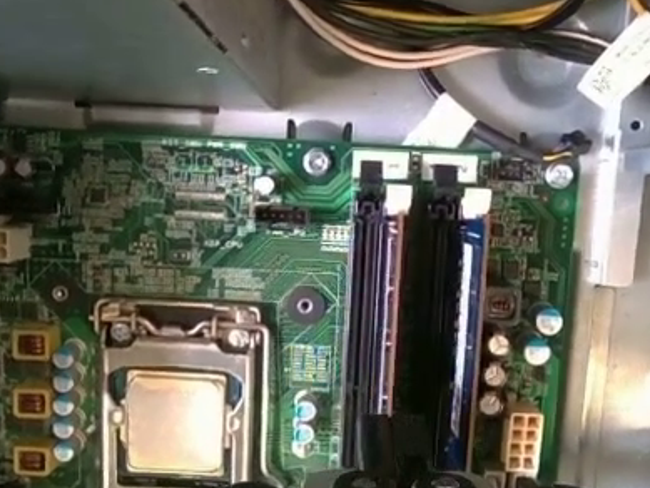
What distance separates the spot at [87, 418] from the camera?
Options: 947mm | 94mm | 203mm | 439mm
203mm
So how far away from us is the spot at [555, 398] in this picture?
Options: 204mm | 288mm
204mm
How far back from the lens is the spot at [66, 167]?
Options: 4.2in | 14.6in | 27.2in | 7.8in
7.8in
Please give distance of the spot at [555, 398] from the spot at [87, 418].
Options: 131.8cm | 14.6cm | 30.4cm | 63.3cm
14.6cm
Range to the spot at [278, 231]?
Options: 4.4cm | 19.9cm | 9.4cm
19.9cm
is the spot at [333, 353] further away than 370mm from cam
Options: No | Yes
No
